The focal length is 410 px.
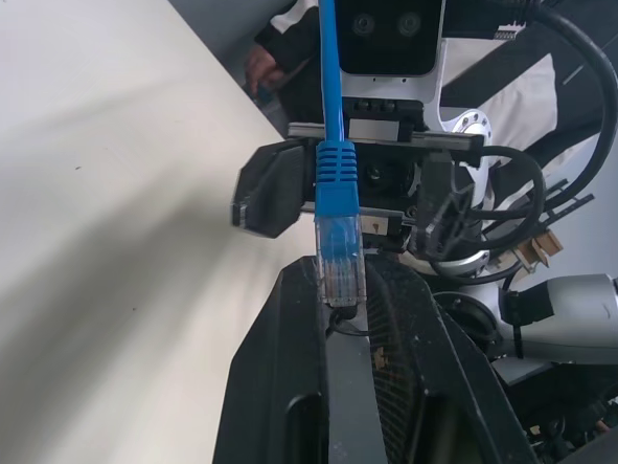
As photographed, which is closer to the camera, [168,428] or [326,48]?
[326,48]

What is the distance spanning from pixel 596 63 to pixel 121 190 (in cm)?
26.1

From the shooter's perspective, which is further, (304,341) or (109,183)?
(109,183)

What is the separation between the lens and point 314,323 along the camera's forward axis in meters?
0.070

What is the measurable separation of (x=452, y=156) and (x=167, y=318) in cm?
17.4

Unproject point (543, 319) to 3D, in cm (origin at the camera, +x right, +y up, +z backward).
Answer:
(18.5, -6.9, -32.3)

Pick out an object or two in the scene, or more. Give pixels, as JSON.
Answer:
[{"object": "blue cable", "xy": [329, 83]}]

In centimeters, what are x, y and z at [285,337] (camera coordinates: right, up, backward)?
(-0.4, -1.7, -6.7)

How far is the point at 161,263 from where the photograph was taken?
0.259m

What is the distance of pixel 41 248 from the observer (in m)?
0.196

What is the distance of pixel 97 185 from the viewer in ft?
0.828

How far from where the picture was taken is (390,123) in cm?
17.9

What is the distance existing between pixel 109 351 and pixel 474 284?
0.881 ft

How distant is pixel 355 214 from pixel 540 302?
29.9 centimetres

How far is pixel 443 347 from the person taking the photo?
65 mm

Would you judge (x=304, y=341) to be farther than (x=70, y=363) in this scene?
No

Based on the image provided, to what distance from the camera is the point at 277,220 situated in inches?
5.56

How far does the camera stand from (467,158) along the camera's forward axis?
6.94 inches
